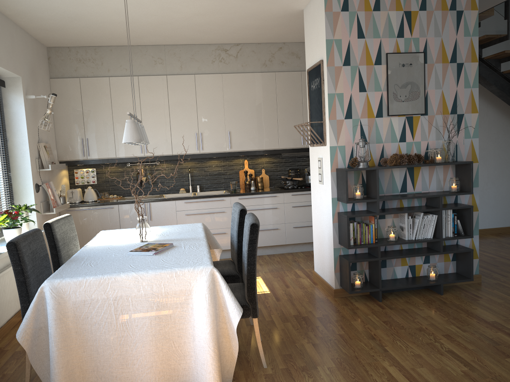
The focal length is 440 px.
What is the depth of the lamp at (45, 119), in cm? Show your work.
Endpoints: (48, 94), (48, 131)
True size ≈ 38.6 cm
Size in the image = 131 - 94 = 37 px
Depth = focal length · true size / size in the image = 440 · 38.6 / 37 = 459.0 cm
